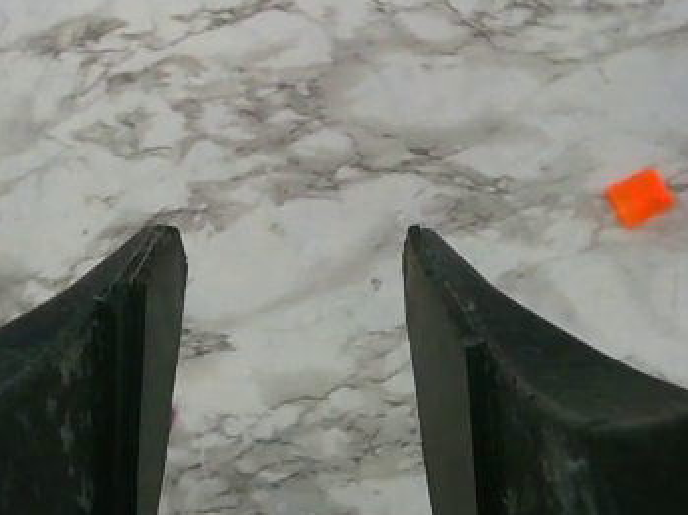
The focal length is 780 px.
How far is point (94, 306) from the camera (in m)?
0.10
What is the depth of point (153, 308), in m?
0.12
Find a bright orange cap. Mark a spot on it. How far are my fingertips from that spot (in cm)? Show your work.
Where the fingertips would meet: pixel (290, 246), depth ≈ 14.9 cm
Bright orange cap: pixel (639, 197), depth ≈ 45.5 cm
Ahead = object depth - fingertip depth = 45.5 - 14.9 = 30.6 cm
Right of the fingertips ≈ 19.3 cm
Down from the fingertips ≈ 1.2 cm
Distance = √(ahead² + right² + down²) = √(30.6² + 19.3² + 1.2²) = 36.2 cm
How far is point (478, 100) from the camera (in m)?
0.52
